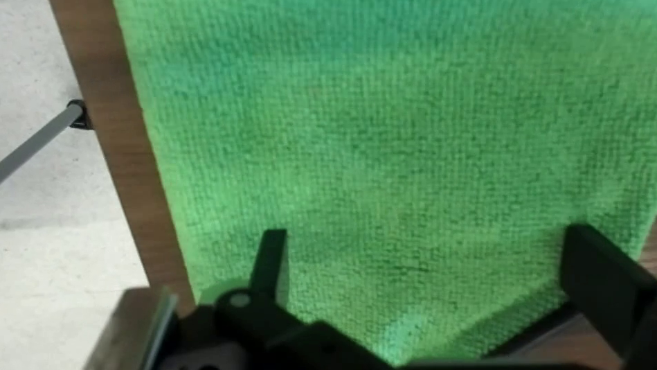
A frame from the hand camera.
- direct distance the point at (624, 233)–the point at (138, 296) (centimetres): 14.1
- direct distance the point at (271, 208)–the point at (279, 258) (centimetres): 2.5
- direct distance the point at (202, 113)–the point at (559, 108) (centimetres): 10.2
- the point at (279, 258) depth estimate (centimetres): 13.6
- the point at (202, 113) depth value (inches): 5.7
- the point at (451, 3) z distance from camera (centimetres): 13.2
